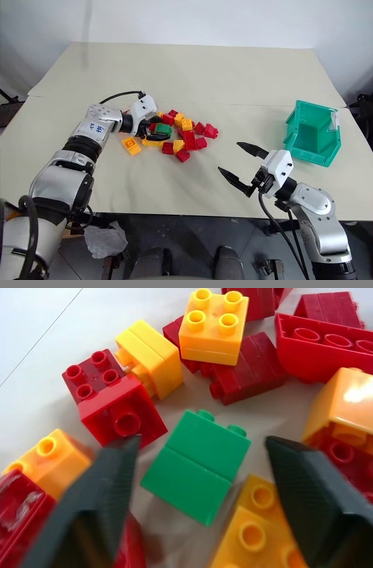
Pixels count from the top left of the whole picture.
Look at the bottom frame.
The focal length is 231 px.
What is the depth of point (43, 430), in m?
0.130
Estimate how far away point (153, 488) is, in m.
0.089
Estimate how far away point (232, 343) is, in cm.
10.8
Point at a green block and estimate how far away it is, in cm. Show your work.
Position in the image: (197, 458)
Endpoints: (176, 424), (242, 460)
Size in the image = sqrt((242 - 176)**2 + (460 - 424)**2) = 75 px
Actual size ~ 3.1 cm
Depth = focal length * actual size / size in the image = 231 * 3.1 / 75 = 9.5 cm
